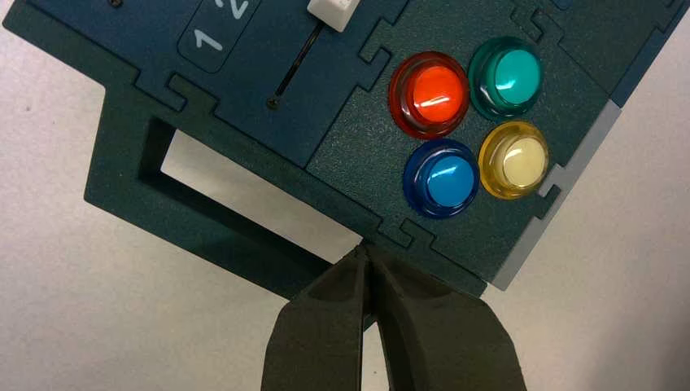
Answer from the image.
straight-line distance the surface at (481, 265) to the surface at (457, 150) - 5.6 cm
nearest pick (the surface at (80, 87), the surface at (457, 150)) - the surface at (457, 150)
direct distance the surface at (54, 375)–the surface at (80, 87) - 17.4 cm
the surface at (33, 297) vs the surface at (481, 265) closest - the surface at (481, 265)
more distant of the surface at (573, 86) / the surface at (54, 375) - the surface at (54, 375)
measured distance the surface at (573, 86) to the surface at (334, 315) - 14.5 cm
